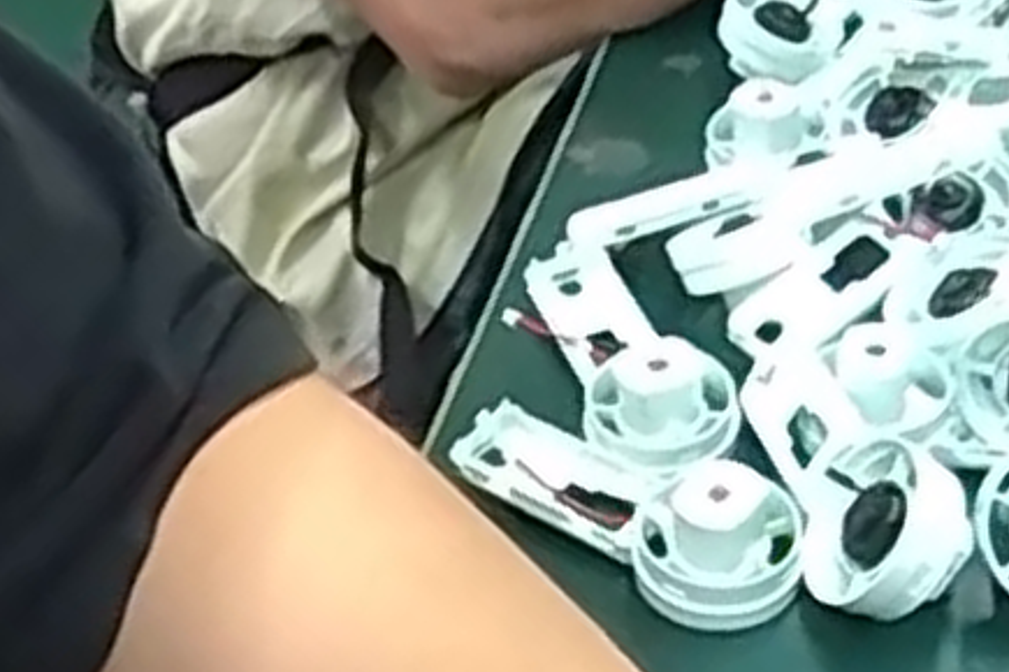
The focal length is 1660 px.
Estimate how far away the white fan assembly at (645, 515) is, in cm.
39.7
